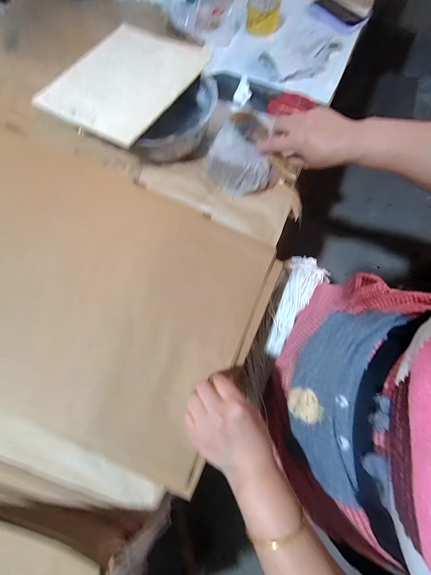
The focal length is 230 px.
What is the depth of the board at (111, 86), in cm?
45.5
